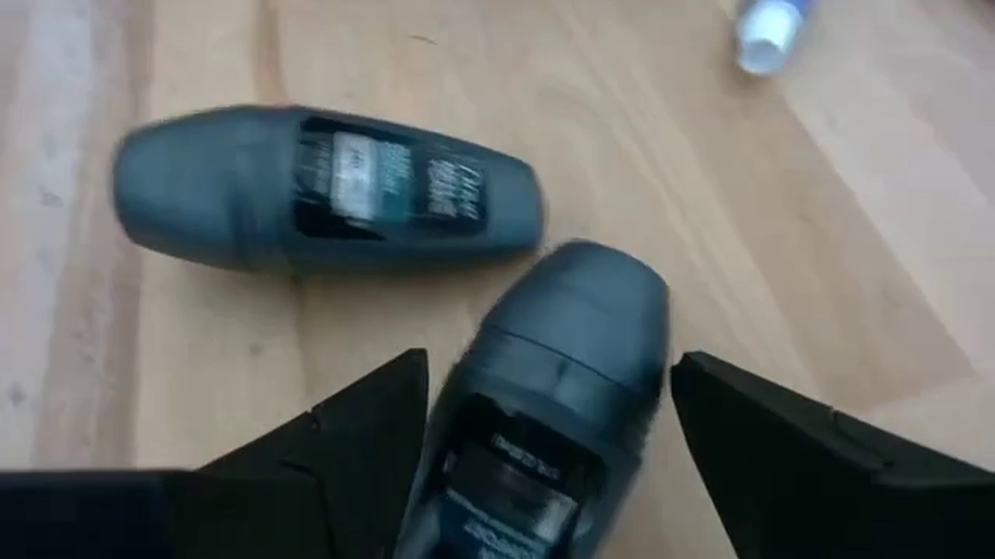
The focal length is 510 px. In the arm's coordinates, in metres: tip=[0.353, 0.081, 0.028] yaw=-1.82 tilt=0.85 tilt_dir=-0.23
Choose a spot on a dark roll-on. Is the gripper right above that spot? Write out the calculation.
Dark roll-on: pixel (535, 420)
Going straight down, the gripper lands at: (547, 369)
Error right in the image: about -0.004 m
Error up in the image: about -0.013 m
Image right, in the arm's axes = (cos(yaw), sin(yaw)) = (cos(-1.82), sin(-1.82)) = (-0.247, -0.969)
Image up, in the arm's axes = (-sin(yaw), cos(yaw)) = (0.969, -0.247)
Move = error right * image right + error up * image up = -0.004 * (-0.247, -0.969) + (-0.013) * (0.969, -0.247) = (-0.012, 0.007) m
New position = tip + move = (0.353, 0.081) + (-0.012, 0.007) = (0.341, 0.088) m
Distance to move = sqrt((-0.012)^2 + 0.007^2) = 0.014 m
Lined up (within 0.02 m)? 0.014 < 0.02, so yes
